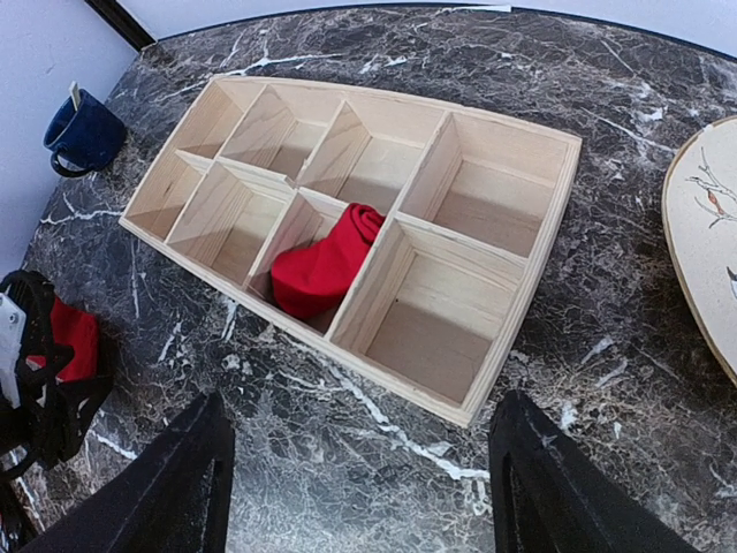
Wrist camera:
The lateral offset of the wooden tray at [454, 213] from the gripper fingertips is 5.9 cm right.
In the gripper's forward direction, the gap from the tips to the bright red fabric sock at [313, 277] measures 13.9 cm.
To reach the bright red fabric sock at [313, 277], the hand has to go left.
